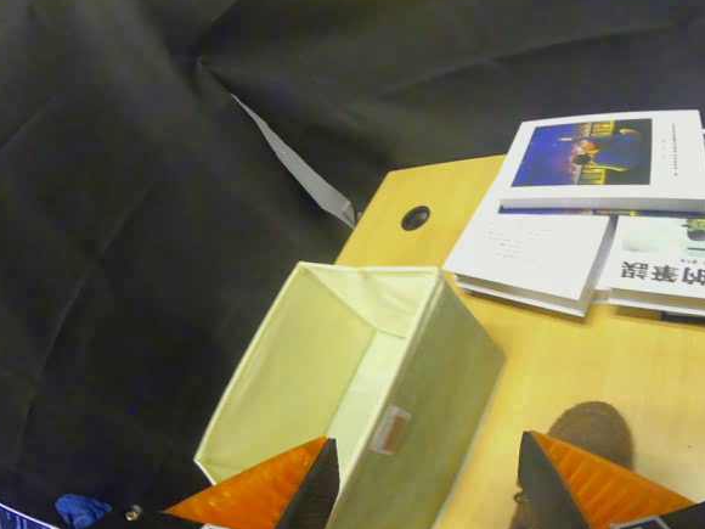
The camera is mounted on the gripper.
Measured point to point, the storage box at <417, 403> and the surface at <370, 67> are 25.8 inches apart.
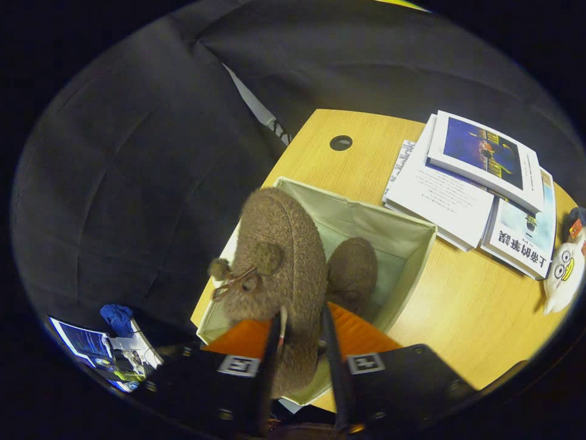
Measured point to point, the surface at <218, 315> and the wooden table at <456, 318> are 14.9 inches apart.
